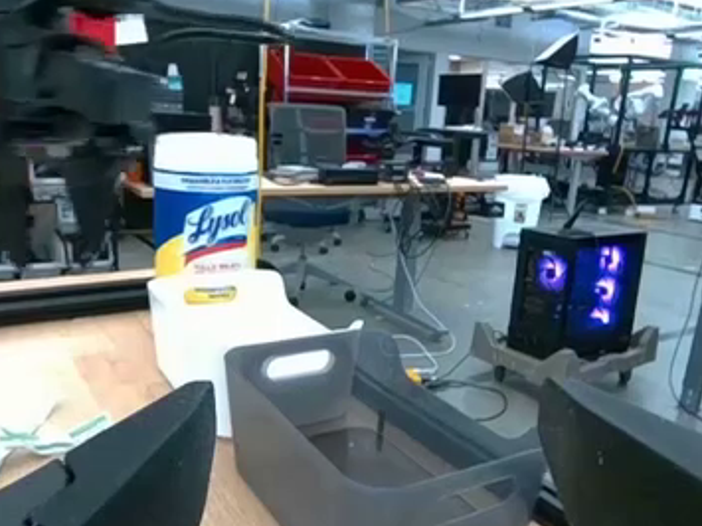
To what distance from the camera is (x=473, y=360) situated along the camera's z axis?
279.7cm

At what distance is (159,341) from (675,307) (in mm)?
3566

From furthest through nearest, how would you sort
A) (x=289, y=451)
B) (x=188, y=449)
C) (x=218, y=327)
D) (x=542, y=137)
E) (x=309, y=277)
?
(x=542, y=137)
(x=309, y=277)
(x=218, y=327)
(x=289, y=451)
(x=188, y=449)

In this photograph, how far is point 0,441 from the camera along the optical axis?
0.437 meters

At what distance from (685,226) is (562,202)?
107.9 centimetres

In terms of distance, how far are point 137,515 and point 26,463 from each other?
42.2cm

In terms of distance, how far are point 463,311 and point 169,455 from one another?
3.351 metres

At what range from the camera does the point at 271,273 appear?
660 millimetres

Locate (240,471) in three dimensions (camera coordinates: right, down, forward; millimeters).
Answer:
(-77, 145, 430)

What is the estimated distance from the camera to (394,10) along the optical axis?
5.602 meters

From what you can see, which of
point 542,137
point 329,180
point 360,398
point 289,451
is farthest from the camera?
point 542,137

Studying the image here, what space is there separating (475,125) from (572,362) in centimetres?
262.8

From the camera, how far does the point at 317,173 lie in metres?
2.804

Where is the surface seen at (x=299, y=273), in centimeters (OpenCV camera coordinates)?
(-31.4, 7.0, 382.1)

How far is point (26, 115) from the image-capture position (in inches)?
15.49

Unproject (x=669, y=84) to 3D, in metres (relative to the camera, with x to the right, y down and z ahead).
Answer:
(2.462, -1.381, 5.124)

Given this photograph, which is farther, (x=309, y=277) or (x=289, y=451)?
(x=309, y=277)

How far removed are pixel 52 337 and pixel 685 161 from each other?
5.126 metres

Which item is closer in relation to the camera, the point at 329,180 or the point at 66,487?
the point at 66,487

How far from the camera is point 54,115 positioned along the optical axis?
15.90 inches

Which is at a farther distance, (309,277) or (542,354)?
(309,277)

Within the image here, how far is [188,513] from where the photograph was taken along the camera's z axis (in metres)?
0.086

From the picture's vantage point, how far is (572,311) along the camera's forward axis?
2460mm
